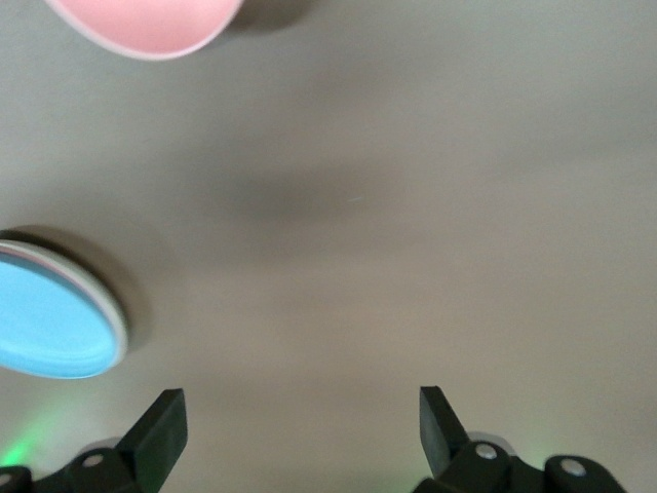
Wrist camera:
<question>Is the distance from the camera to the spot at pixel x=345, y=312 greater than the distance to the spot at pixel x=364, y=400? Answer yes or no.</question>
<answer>no</answer>
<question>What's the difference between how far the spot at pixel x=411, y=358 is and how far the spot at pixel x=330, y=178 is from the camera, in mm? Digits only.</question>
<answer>112</answer>
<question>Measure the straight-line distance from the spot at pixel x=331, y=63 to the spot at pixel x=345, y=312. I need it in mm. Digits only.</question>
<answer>237</answer>
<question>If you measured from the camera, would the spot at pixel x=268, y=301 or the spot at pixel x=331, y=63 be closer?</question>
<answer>spot at pixel x=331, y=63</answer>
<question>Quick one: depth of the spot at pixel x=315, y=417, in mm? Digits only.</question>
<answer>528</answer>
